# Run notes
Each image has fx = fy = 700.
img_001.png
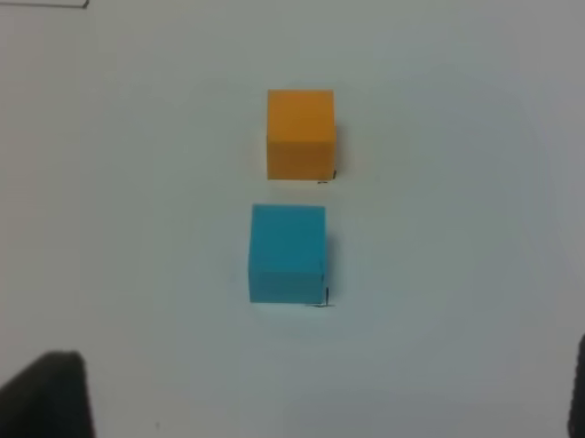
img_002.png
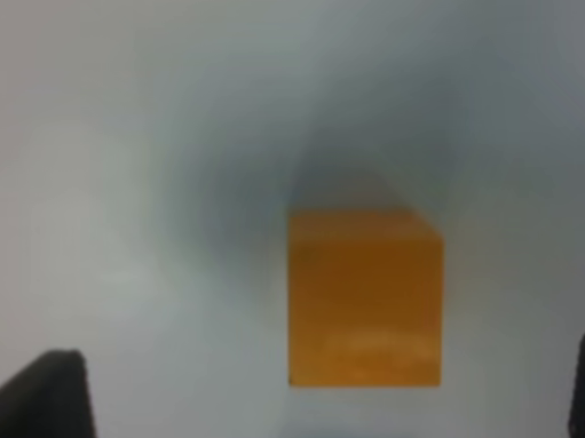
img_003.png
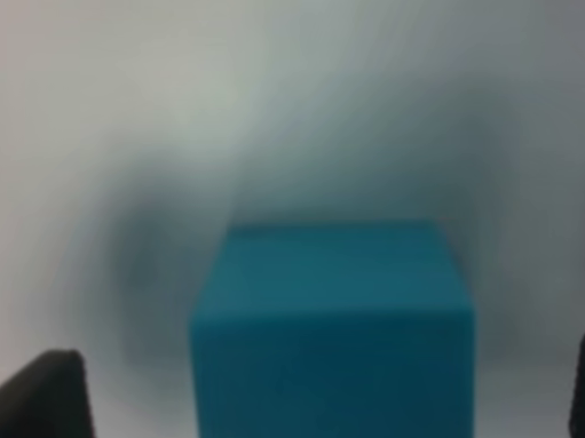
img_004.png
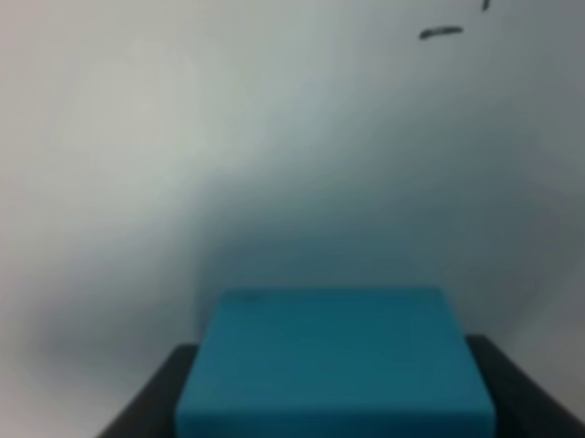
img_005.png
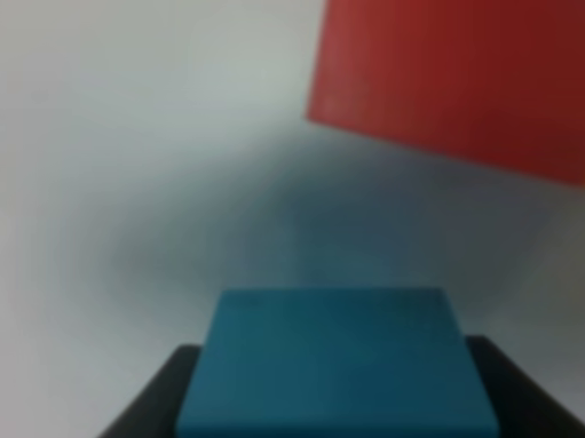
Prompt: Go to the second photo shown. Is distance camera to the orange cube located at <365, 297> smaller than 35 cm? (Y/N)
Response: Y

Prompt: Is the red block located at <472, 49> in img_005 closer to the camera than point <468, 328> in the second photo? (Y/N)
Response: Y

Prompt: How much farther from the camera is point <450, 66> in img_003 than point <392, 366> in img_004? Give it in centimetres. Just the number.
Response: 2.0

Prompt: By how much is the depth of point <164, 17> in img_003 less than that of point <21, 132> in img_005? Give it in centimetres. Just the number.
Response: 2.9

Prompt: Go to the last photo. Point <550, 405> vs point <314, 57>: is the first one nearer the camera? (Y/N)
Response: Y

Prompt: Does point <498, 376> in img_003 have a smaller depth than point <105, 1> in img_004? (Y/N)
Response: N

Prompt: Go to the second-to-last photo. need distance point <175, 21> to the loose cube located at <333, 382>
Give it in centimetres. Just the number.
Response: 7.0

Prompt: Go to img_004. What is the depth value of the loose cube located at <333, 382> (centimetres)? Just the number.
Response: 11.2

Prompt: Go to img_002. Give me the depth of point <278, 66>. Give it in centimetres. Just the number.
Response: 21.0

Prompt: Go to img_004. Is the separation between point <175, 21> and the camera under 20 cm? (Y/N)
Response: Y

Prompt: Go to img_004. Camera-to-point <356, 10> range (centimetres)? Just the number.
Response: 12.6

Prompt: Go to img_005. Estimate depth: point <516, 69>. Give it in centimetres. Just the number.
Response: 15.3

